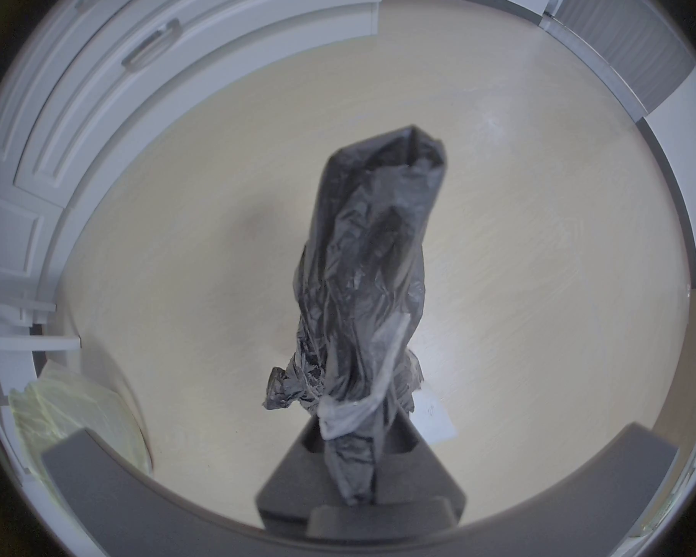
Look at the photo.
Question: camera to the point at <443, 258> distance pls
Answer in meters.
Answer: approximately 0.187m

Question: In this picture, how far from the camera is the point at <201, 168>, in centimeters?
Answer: approximately 21.7cm

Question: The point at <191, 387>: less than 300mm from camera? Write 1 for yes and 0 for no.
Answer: 1

